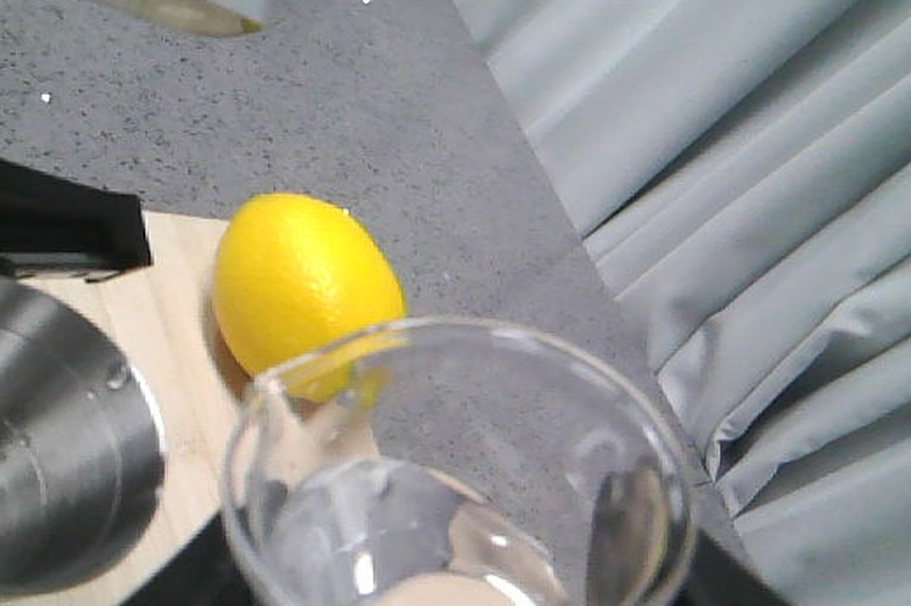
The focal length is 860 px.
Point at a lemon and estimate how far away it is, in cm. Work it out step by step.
Location: (302, 281)
Edges: (213, 301), (371, 240)
Size in pixels = √((371 − 213)² + (301 − 240)²) = 169 px
Physical size ≈ 6.1 cm
Depth = focal length × physical size ÷ size in pixels = 860 × 6.1 ÷ 169 = 31.0 cm
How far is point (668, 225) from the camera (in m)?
0.624
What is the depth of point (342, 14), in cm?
59.8
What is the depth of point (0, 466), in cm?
12.8
